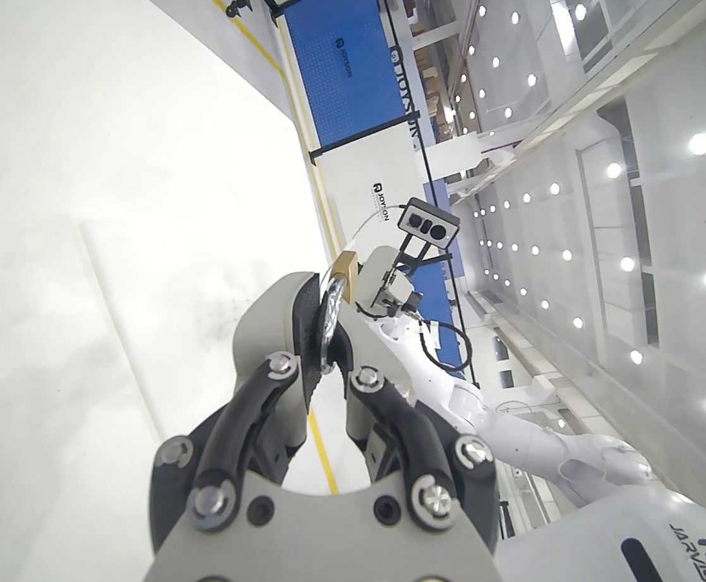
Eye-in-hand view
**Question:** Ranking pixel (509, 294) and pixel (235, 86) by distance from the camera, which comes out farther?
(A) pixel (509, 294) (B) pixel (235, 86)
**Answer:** A

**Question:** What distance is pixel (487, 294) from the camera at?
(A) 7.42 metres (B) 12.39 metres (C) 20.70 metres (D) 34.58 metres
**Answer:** A

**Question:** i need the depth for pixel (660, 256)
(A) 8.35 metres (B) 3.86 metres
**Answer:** B

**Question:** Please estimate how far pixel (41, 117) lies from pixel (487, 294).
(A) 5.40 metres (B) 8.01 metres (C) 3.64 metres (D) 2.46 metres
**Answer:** B

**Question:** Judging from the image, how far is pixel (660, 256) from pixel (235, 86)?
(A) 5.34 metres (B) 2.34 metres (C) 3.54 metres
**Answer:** A

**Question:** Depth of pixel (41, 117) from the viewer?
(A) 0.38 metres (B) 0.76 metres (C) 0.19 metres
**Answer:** C

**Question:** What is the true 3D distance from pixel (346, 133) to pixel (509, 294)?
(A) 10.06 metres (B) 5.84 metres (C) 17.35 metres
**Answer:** B

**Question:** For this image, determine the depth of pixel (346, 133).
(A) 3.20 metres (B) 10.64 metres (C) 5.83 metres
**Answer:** A

